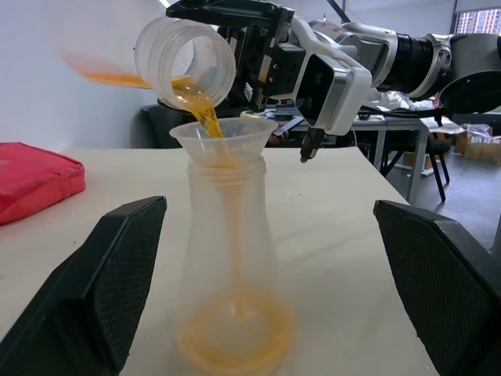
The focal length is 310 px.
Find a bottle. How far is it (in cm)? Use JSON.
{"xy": [152, 59], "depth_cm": 16.1}
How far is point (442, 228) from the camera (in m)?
0.071
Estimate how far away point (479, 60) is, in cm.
27.7
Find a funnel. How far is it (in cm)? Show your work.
Position in the image: (239, 140)
Edges: (181, 145), (270, 134)
Size in the image = √((270 − 181)² + (145 − 134)²) = 90 px
Real size ≈ 4.6 cm
Depth = focal length × real size / size in the image = 310 × 4.6 / 90 = 15.8 cm
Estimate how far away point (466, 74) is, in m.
0.278
